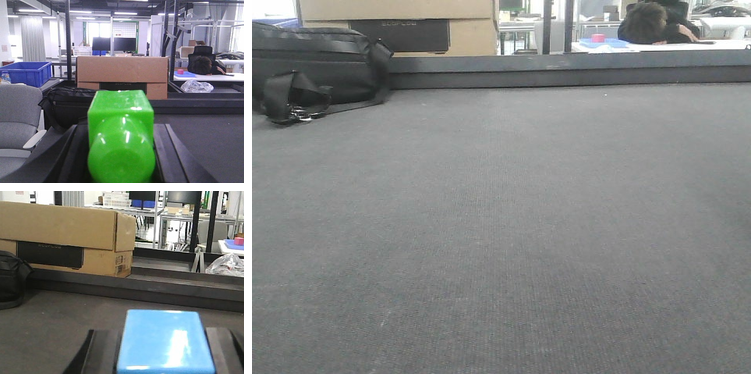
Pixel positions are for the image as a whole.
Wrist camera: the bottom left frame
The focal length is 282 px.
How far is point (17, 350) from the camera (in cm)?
62.7
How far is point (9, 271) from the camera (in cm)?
85.0
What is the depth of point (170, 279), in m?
1.146
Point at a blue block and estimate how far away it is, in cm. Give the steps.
Position in the image: (166, 356)
Endpoints: (116, 364), (214, 364)
Size in the image = 214 - 116 = 98 px
Actual size ≈ 2.9 cm
Depth = focal length × actual size / size in the image = 282 × 2.9 / 98 = 8.3 cm
